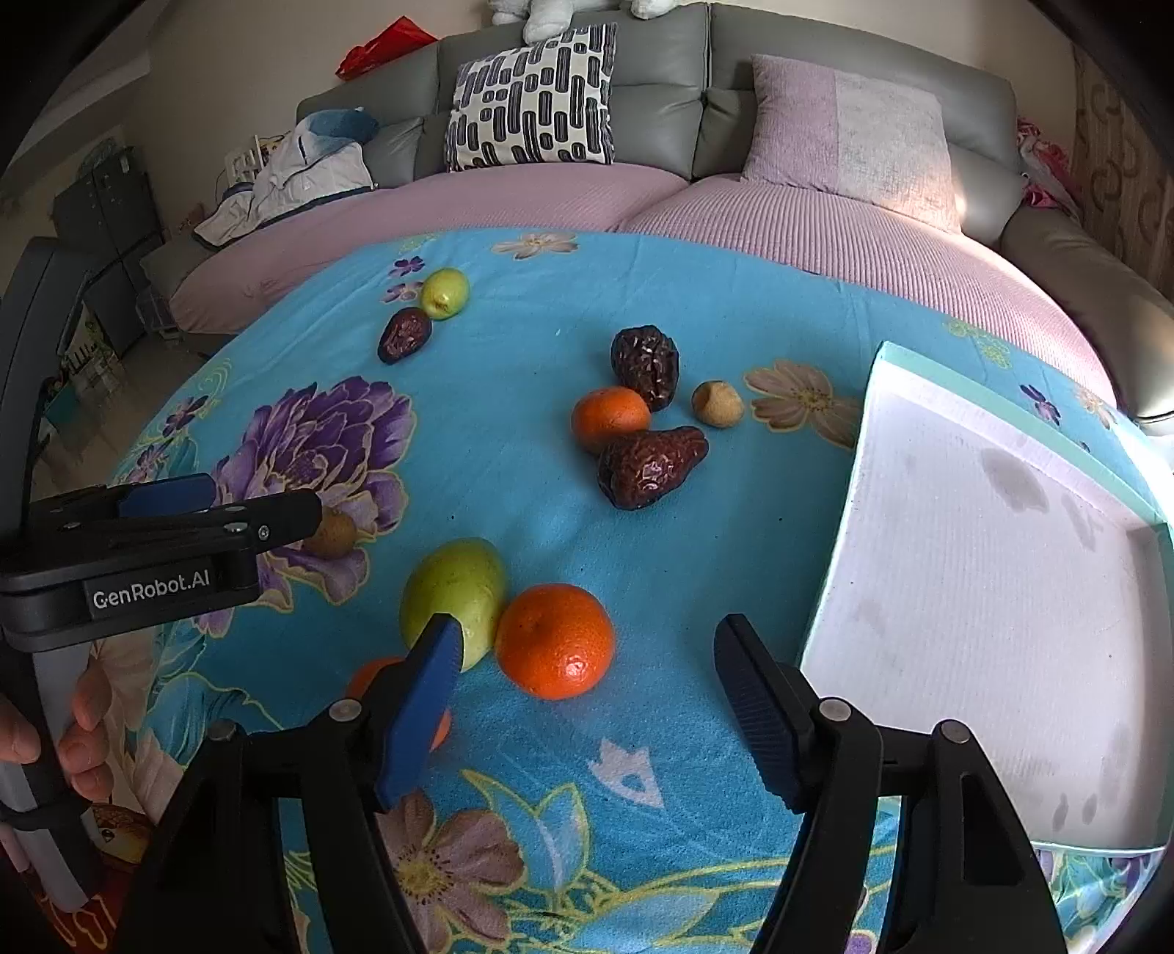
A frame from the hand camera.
Input: Identify the dark date and give its position relative to the camera as x, y, z in m, using the axes x right, y forward, z up.
Output: (0.032, 0.224, 0.073)
Input: x, y, z in m of the green mango relative to the camera (x right, y forward, z up)?
Output: (-0.043, 0.143, -0.027)
Input: Tell me the x, y and z of the pale longan as seen from the camera, in m, with x right, y forward, z up.
Output: (0.065, 0.209, 0.050)
